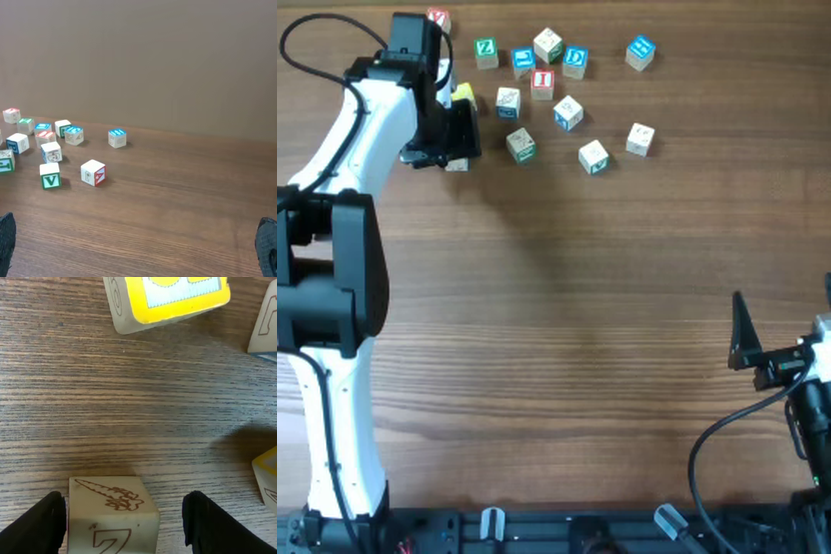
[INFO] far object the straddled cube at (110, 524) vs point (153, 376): point (153, 376)
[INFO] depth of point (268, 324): 3.9 inches
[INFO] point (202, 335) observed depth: 4.2 inches
